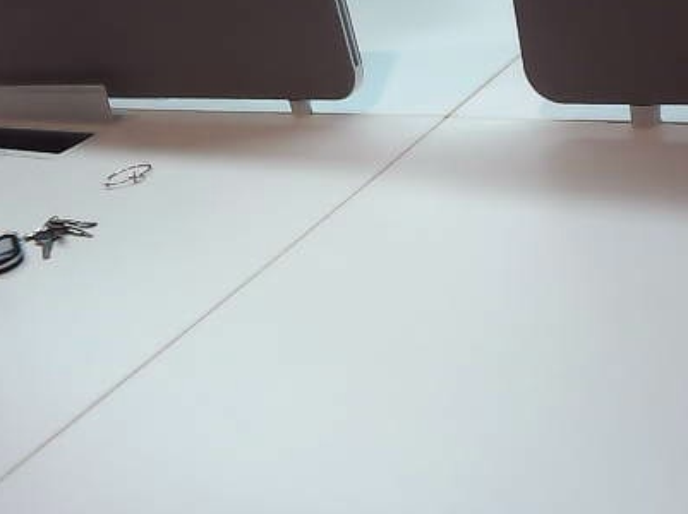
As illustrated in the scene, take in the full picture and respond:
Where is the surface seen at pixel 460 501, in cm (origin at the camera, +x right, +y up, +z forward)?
(5.6, -11.6, 37.0)

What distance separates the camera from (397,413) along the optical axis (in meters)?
0.434

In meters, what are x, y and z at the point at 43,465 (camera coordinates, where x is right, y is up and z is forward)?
(-0.184, -0.128, 0.481)

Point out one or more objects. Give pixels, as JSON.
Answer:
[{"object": "small ring", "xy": [127, 173]}]

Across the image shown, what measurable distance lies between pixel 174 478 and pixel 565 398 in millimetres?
220

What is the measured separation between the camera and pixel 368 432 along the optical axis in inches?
16.85

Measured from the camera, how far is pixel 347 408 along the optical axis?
449mm

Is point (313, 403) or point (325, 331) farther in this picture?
point (325, 331)

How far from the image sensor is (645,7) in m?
0.592

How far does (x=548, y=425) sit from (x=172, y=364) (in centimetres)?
26.3

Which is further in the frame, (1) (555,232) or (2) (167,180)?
(2) (167,180)

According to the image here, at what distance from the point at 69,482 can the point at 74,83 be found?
783mm

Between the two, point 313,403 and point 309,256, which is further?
point 309,256

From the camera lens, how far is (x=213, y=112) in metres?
1.010

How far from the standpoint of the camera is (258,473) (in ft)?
1.388

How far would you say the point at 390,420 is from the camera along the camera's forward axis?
0.431 m

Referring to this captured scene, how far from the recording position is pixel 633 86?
2.080 feet

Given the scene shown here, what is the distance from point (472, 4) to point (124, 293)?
0.705m
